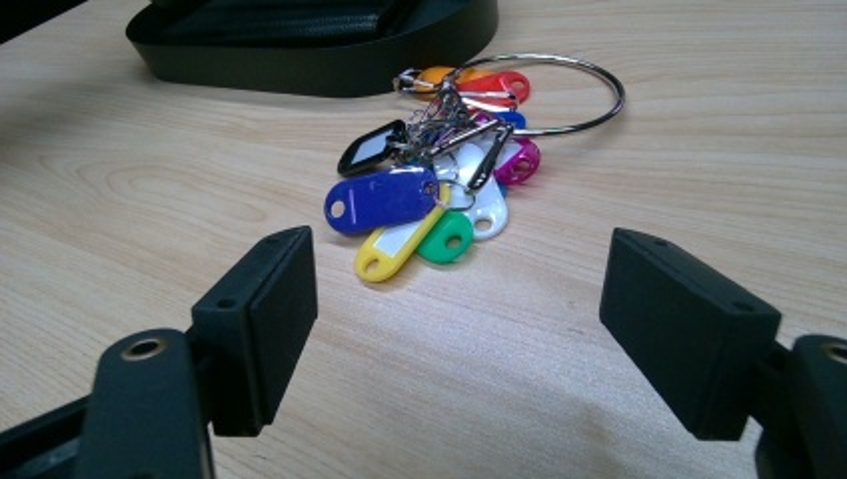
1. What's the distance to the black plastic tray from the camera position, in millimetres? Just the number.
230
